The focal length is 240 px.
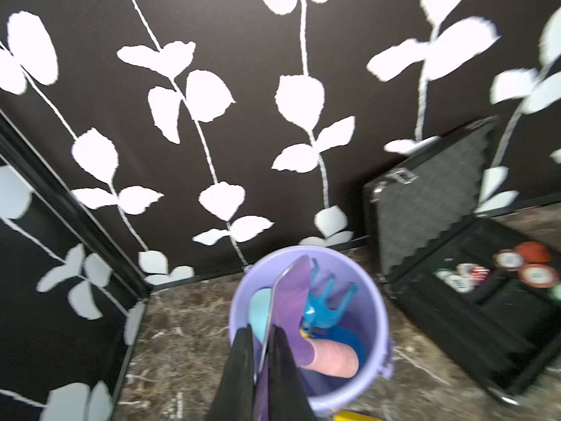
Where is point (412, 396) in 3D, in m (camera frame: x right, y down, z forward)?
(0.204, 0.270, 0.394)

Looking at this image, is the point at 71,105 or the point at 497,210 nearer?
the point at 71,105

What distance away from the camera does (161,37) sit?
331 mm

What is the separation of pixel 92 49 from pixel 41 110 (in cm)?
14.0

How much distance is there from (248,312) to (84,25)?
46.3 cm

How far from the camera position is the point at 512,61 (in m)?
0.435

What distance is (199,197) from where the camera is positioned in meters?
0.503

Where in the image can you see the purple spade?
[293,299]

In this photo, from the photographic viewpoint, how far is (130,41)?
1.071 feet

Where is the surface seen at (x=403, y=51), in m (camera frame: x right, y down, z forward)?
(0.200, -0.245, 0.398)

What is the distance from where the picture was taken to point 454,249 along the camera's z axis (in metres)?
0.540

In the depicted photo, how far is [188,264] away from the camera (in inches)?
24.42

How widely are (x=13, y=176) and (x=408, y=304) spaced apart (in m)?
0.739

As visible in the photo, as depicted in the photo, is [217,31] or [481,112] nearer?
[217,31]

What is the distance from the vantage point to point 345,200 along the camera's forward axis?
1.870 ft

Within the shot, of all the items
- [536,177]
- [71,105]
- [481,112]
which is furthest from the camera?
[536,177]

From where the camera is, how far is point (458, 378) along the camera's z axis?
402 mm

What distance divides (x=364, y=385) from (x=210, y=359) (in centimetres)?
32.9
